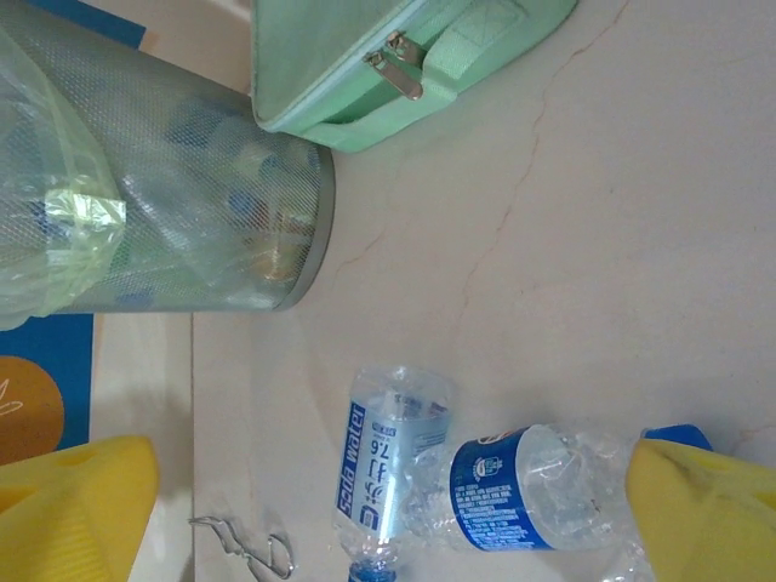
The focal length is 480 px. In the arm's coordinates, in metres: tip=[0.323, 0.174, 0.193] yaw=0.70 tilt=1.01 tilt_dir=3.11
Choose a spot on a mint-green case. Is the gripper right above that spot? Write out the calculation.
Mint-green case: pixel (348, 72)
Where the gripper would land: (704, 404)
Offset right in the picture ≈ -0.152 m
Offset up in the picture ≈ 0.195 m
Picture right, in the arm's axes = (cos(yaw), sin(yaw)) = (cos(0.70), sin(0.70)) = (0.765, 0.644)
Picture up, in the arm's axes = (-sin(yaw), cos(yaw)) = (-0.644, 0.765)
Move = offset right × picture right + offset up × picture up = -0.152 × (0.765, 0.644) + 0.195 × (-0.644, 0.765) = (-0.242, 0.051) m
Goal = tip + move = (0.323, 0.174) + (-0.242, 0.051) = (0.081, 0.225) m
Distance to move = √((-0.242)² + 0.051²) = 0.247 m
Lined up (within 0.02 m)? 0.247 ≥ 0.02, so no
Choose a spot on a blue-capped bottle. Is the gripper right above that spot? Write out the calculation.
Blue-capped bottle: pixel (400, 405)
Where the gripper would land: (704, 404)
Offset right in the picture ≈ -0.145 m
Offset up in the picture ≈ -0.009 m
Picture right, in the arm's axes = (cos(yaw), sin(yaw)) = (cos(0.70), sin(0.70)) = (0.765, 0.644)
Picture up, in the arm's axes = (-sin(yaw), cos(yaw)) = (-0.644, 0.765)
Move = offset right × picture right + offset up × picture up = -0.145 × (0.765, 0.644) + (-0.009) × (-0.644, 0.765) = (-0.105, -0.100) m
Goal = tip + move = (0.323, 0.174) + (-0.105, -0.100) = (0.218, 0.074) m
Distance to move = √((-0.105)² + (-0.100)²) = 0.145 m
Lined up (within 0.02 m)? 0.145 ≥ 0.02, so no
